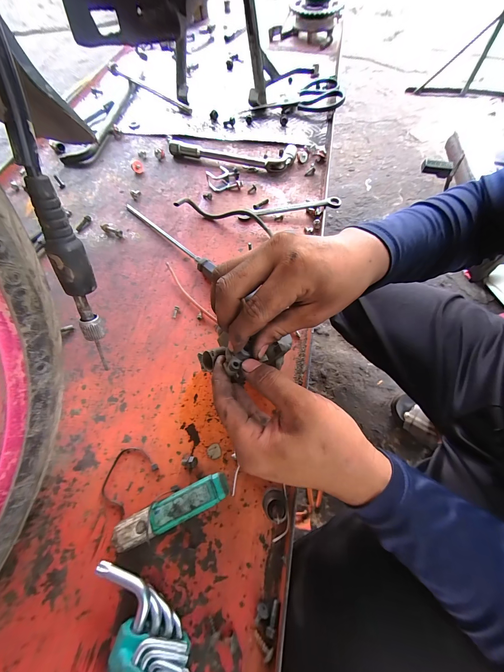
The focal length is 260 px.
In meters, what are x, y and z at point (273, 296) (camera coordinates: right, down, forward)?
(0.015, -0.027, 0.171)

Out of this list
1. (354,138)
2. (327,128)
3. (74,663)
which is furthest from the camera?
(354,138)

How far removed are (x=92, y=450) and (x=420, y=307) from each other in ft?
1.825

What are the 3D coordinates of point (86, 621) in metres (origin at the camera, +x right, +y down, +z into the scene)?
(-0.136, 0.235, 0.210)

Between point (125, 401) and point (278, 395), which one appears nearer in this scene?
point (278, 395)

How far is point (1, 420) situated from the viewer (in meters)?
0.197

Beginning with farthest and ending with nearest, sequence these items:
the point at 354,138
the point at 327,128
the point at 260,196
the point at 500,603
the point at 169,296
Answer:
the point at 354,138
the point at 327,128
the point at 260,196
the point at 169,296
the point at 500,603

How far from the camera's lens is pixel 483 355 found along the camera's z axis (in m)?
0.402

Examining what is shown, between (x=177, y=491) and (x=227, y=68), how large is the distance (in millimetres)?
899

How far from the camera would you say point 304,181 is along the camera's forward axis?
17.50 inches

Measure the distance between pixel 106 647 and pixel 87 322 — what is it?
0.257 m

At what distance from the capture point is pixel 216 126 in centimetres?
51.9

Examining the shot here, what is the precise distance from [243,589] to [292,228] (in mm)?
426

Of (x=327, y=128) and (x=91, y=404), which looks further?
(x=327, y=128)

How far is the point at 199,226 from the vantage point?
405 mm

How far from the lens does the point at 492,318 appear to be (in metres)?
0.436

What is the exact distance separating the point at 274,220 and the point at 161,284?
201mm

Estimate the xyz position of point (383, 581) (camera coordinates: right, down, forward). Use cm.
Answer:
(10.7, 19.9, 20.7)

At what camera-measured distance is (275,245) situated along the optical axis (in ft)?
0.576

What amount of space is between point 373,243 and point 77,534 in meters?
0.370

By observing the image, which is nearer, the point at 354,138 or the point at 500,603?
the point at 500,603

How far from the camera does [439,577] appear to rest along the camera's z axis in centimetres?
15.6

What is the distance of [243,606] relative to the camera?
21.1cm
